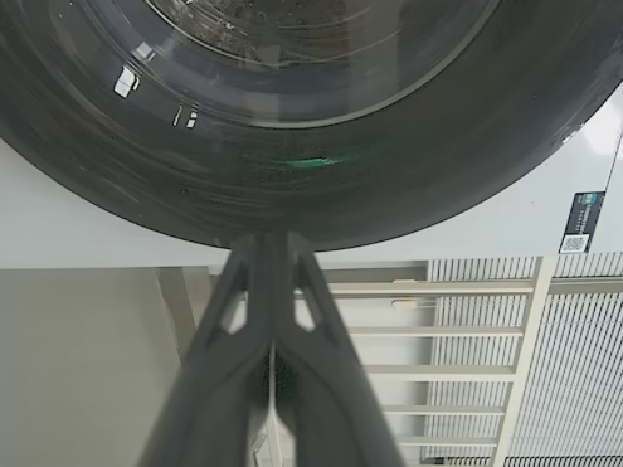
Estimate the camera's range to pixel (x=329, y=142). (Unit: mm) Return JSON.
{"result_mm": 439}
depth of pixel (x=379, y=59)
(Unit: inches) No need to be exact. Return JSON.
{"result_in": 17}
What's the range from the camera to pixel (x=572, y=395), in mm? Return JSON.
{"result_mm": 2080}
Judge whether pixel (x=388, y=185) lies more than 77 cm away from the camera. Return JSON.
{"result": false}
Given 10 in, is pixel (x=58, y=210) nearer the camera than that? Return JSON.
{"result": false}
